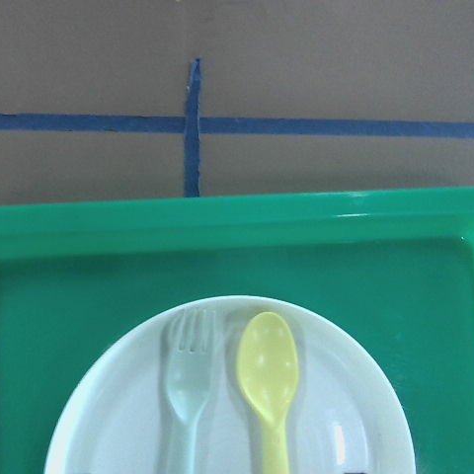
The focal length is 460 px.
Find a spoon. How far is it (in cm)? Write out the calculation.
Pixel: (268, 375)
Opposite edges: (242, 393), (295, 393)
Apparent span = 295 - 242 = 53 px
Actual span ~ 2.8 cm
Depth = focal length * actual span / apparent span = 460 * 2.8 / 53 = 24.3 cm
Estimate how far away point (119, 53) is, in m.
0.268
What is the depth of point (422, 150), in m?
0.279
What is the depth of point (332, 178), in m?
0.272
